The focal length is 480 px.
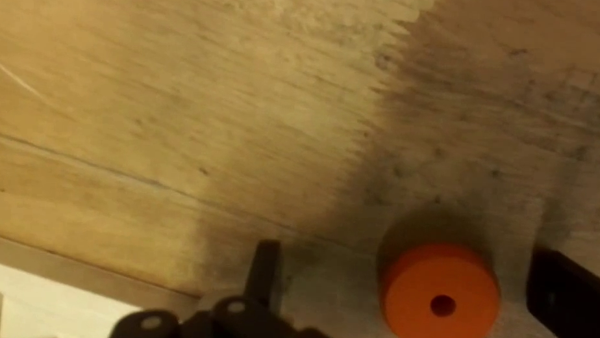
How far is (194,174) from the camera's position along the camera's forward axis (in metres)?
0.15

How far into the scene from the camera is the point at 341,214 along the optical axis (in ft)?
0.49

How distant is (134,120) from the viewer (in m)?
0.15

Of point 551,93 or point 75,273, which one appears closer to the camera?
point 551,93

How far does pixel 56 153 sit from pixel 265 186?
66 millimetres

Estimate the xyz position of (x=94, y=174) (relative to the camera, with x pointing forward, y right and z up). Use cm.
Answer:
(15.4, -6.5, -0.2)

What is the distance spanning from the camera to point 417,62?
0.439 ft

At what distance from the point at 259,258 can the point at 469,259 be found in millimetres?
64

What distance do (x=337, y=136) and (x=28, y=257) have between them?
0.11 m

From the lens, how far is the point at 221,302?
0.377 ft

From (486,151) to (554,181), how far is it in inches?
0.89

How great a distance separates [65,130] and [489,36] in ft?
0.42

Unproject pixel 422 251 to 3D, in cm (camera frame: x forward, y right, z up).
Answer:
(14.5, 3.8, -2.6)

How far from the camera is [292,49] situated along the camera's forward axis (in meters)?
0.14

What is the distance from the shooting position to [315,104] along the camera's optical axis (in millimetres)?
140

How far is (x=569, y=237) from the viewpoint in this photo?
14.4 cm

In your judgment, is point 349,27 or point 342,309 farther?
point 342,309

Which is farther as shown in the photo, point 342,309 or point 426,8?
point 342,309

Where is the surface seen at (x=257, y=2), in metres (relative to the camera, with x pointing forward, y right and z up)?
(0.134, -0.011, 0.045)

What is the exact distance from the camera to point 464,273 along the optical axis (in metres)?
0.14

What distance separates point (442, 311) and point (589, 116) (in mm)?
72
